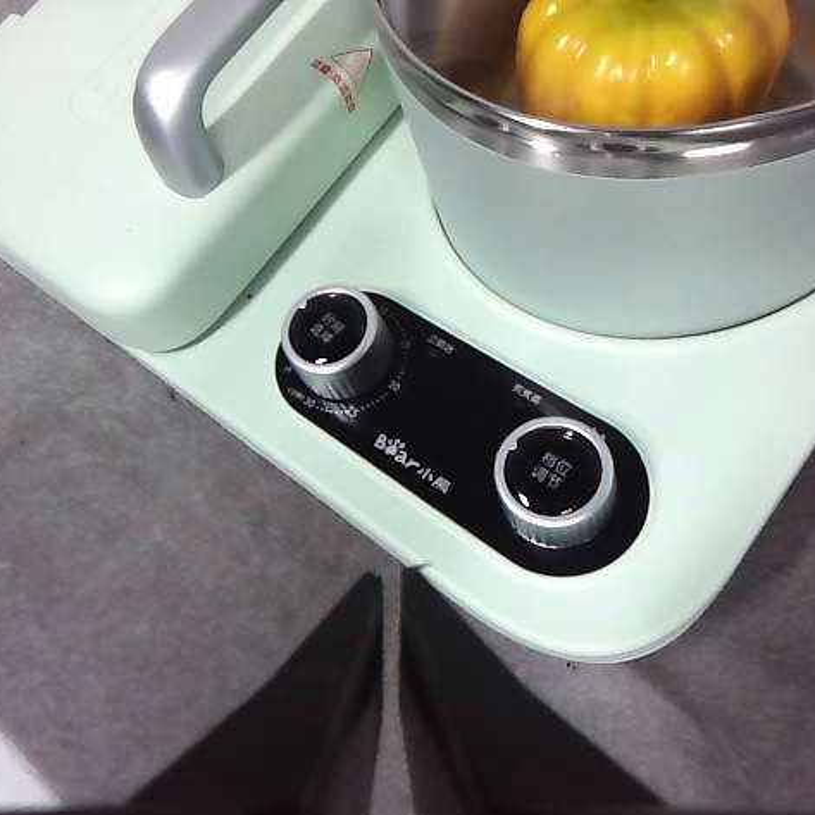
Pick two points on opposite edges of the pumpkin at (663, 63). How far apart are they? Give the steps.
Real size ≈ 8.0 cm
Edge pixels: (516, 63), (783, 63)
Apparent size = 783 - 516 = 267 px
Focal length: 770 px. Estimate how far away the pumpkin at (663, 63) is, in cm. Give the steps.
Distance from the camera = focal length × real size / apparent size = 770 × 8.0 / 267 = 23.1 cm
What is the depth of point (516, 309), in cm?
25.9
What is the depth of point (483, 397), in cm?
24.7
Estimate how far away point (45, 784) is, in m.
0.290
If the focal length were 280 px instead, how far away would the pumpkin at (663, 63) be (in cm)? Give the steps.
Distance from the camera = focal length × real size / apparent size = 280 × 8.0 / 267 = 8.4 cm
